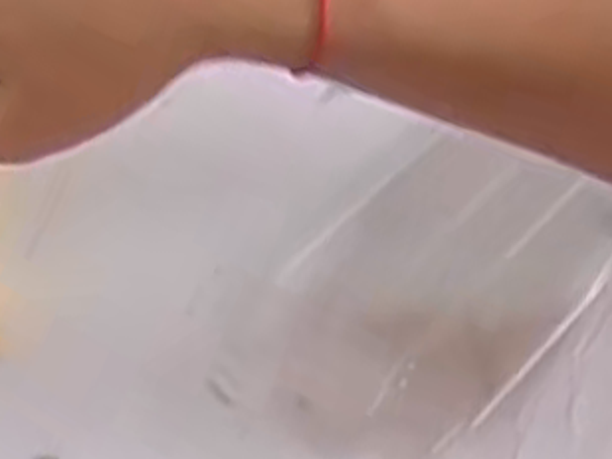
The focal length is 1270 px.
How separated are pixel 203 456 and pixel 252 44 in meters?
0.138

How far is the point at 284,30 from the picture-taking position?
0.349 m

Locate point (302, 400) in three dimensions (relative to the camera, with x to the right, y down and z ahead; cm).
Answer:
(-0.2, 5.7, 43.0)

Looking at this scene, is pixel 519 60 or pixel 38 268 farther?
pixel 38 268

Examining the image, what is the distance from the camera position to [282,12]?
0.347 metres

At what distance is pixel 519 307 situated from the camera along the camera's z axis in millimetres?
490

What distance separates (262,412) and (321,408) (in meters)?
0.020

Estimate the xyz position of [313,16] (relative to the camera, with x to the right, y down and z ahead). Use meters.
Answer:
(0.002, -0.058, 0.346)

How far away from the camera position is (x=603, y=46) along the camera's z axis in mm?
360

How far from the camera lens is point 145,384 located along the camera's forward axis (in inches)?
16.98

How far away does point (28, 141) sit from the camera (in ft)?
1.202

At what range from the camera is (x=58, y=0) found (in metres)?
0.352

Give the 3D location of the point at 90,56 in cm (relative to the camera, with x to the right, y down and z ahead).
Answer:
(-6.1, -4.9, 35.4)

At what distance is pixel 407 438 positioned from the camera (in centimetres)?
42.2

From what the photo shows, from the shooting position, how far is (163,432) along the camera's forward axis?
1.368 feet

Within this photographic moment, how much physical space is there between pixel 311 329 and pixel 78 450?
9.1cm

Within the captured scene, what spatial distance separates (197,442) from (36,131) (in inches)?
4.62

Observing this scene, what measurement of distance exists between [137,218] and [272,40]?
13.8 centimetres

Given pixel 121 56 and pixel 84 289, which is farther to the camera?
pixel 84 289

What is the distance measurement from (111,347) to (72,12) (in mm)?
134
